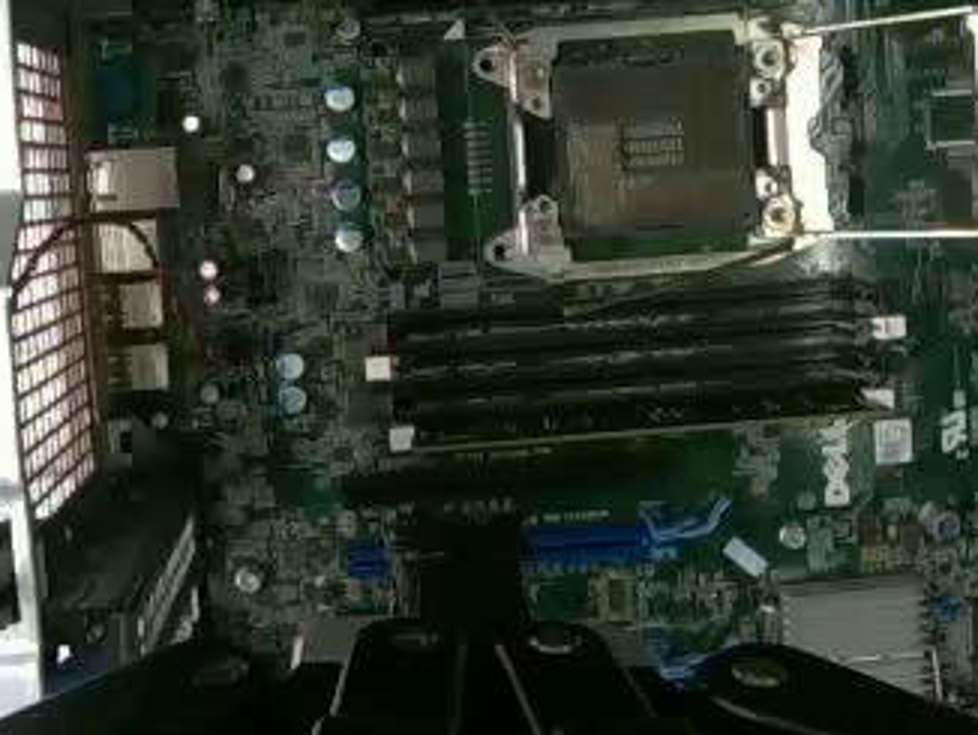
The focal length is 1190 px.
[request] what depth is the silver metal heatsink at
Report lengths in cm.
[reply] 35.4 centimeters
